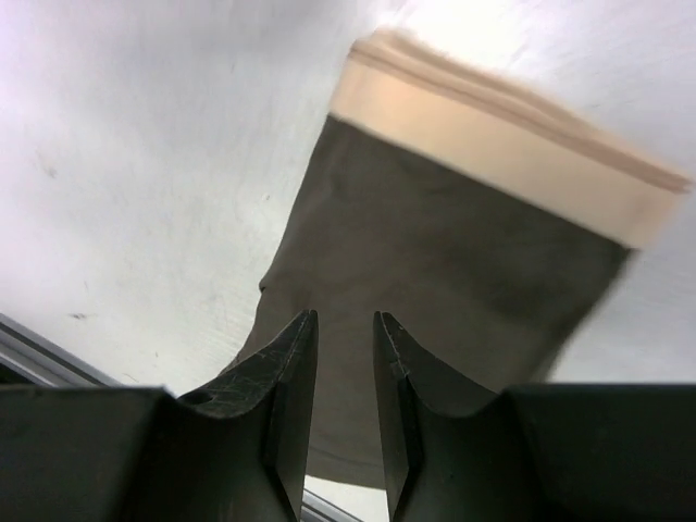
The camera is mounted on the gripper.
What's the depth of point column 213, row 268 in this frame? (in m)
It's 0.267 m away.
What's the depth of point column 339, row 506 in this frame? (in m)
It's 0.288 m away.
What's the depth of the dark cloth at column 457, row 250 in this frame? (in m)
It's 0.213 m away.
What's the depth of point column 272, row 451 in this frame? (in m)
It's 0.062 m away.
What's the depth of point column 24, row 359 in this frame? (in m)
It's 0.351 m away.
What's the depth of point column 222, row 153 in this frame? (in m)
It's 0.244 m away.
